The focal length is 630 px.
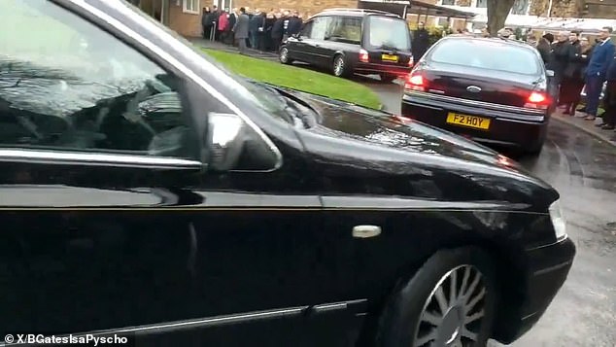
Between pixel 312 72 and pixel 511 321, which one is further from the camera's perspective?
pixel 312 72

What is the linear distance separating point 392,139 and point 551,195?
928mm

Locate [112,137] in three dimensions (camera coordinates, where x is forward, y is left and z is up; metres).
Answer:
(1.95, 0.61, 0.11)

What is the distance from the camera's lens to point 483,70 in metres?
8.00

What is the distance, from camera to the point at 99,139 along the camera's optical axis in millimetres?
1936

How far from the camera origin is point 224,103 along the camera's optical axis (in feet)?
6.84

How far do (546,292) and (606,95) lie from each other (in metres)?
10.1

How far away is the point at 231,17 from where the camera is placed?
28281 mm

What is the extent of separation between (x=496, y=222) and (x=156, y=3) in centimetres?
3107

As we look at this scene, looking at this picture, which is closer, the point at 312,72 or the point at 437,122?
the point at 437,122

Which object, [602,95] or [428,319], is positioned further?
[602,95]

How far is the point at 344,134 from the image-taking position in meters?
2.50

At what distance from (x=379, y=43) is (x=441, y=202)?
15457 mm

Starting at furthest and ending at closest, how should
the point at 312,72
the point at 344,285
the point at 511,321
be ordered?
the point at 312,72 > the point at 511,321 > the point at 344,285

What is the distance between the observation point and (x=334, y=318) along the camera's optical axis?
2.42 meters

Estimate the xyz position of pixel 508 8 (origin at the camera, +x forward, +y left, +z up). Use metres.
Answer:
(24.12, -7.74, 6.37)

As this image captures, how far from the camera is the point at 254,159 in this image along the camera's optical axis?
208 centimetres

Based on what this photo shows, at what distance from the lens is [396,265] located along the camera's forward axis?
8.20 feet

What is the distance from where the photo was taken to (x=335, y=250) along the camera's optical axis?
2.32 metres

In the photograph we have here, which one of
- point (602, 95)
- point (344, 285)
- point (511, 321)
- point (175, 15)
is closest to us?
point (344, 285)

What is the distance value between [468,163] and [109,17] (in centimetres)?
160

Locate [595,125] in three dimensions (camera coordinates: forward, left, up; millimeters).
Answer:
(12328, -5658, 938)

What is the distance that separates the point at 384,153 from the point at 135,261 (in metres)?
1.03
